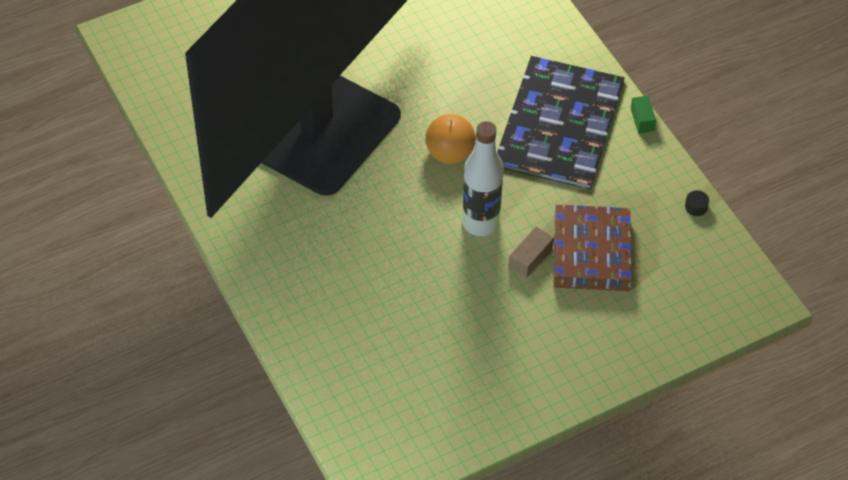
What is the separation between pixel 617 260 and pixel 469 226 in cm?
23.9

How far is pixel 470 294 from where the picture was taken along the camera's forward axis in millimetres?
2938

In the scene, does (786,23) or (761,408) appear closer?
(761,408)

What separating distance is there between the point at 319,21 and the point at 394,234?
36.1 centimetres

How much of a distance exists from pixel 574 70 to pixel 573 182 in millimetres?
231

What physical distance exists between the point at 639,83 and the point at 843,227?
22.47 inches

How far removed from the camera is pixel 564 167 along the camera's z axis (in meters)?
3.069

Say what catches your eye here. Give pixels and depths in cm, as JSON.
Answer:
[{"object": "monitor", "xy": [286, 93], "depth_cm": 290.1}, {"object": "box", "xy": [531, 252], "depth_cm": 294.8}]

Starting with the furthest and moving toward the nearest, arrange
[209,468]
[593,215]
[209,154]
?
[209,468]
[593,215]
[209,154]

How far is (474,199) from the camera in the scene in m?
2.929

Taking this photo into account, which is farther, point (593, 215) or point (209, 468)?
point (209, 468)

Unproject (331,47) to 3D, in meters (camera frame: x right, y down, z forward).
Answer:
(-0.144, -0.299, 2.965)

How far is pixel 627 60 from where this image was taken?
14.227 ft

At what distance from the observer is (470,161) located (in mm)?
2887

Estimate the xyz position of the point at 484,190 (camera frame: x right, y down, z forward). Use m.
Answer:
(0.092, -0.075, 2.905)

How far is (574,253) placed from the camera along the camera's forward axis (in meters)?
2.948

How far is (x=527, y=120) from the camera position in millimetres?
3124

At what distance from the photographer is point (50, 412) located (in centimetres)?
378.2
